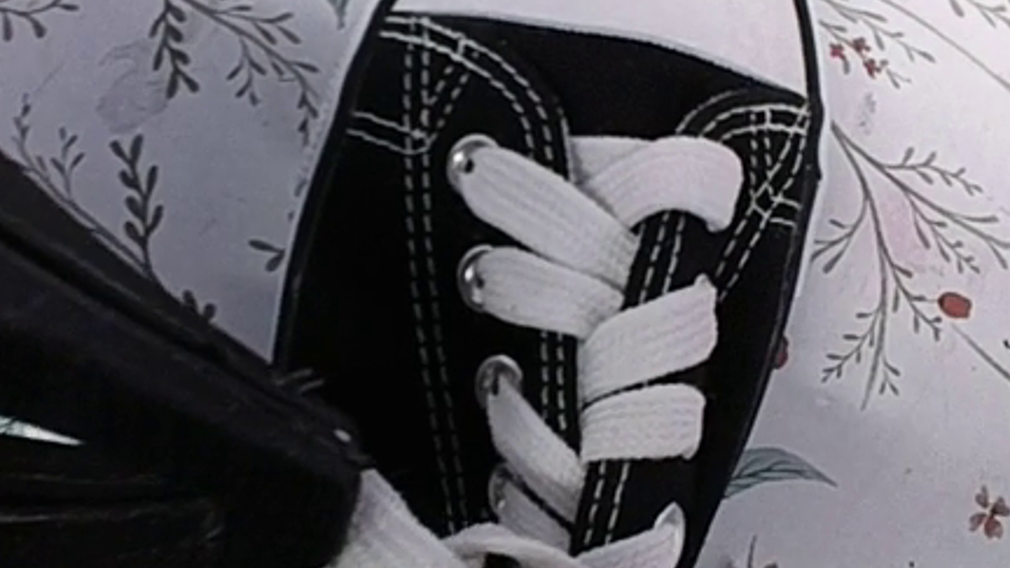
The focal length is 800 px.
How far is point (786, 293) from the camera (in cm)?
11.7
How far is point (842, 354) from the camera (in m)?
0.142
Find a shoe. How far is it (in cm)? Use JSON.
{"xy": [550, 244], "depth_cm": 11.0}
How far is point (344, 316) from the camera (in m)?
0.129
